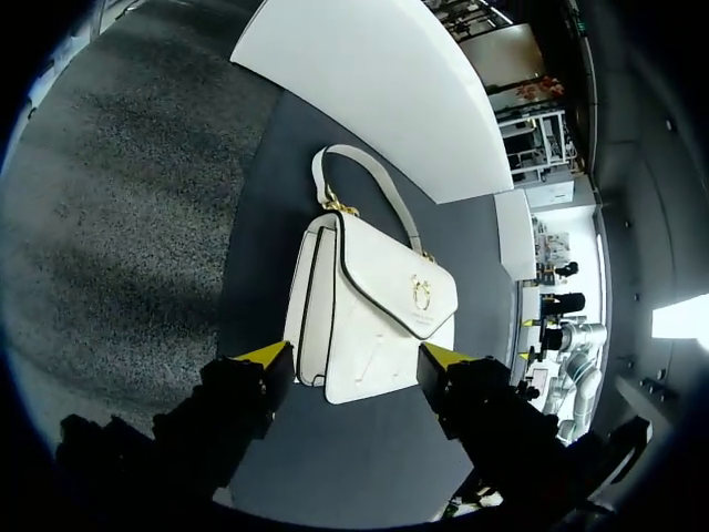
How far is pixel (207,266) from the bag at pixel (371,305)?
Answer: 0.121 meters
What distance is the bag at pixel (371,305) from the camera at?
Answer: 0.165 meters
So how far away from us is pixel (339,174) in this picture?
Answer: 0.239 meters
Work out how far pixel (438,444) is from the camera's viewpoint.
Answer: 0.374 meters
